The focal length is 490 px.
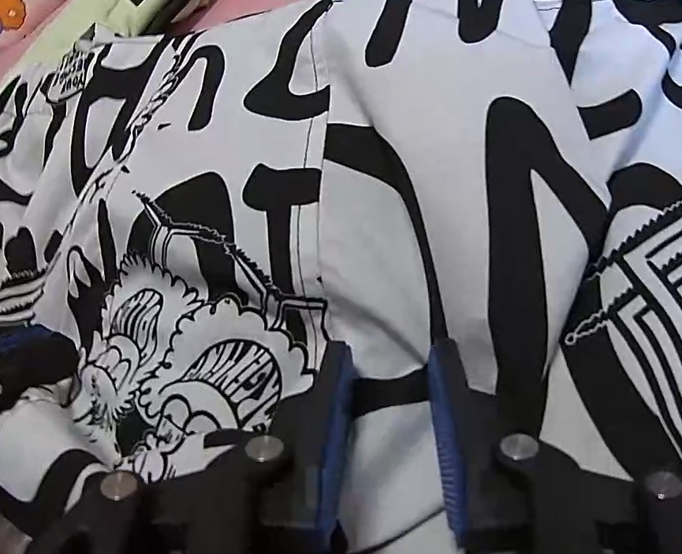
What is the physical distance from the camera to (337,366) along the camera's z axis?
4.26 inches

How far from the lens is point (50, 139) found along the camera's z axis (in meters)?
0.25

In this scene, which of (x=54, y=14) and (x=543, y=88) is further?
(x=54, y=14)

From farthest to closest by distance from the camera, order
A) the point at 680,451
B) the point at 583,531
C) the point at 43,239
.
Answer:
the point at 43,239
the point at 680,451
the point at 583,531

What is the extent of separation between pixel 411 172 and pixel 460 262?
0.101ft

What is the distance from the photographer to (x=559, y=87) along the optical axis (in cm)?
13.3

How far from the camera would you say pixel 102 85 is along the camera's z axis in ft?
0.78

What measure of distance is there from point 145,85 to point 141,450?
0.18m

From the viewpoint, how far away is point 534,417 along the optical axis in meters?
0.10

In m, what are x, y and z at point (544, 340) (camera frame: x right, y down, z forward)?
(0.047, 0.016, 0.105)

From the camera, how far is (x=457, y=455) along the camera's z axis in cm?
8.0

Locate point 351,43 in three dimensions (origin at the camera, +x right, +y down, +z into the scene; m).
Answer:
(0.003, -0.088, 0.168)

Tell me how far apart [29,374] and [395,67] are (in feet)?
0.55

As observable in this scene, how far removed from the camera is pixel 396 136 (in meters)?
0.14

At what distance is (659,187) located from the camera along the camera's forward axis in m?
0.13

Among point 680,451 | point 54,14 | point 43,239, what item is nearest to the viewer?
point 680,451

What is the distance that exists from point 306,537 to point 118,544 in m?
0.03

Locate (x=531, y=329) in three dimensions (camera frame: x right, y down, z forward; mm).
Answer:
(44, 13, 106)

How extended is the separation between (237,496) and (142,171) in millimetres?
144

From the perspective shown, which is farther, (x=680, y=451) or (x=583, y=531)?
(x=680, y=451)

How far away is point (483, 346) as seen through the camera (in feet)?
0.36

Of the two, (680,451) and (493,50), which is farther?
(493,50)

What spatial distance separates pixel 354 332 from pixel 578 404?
5.9 cm
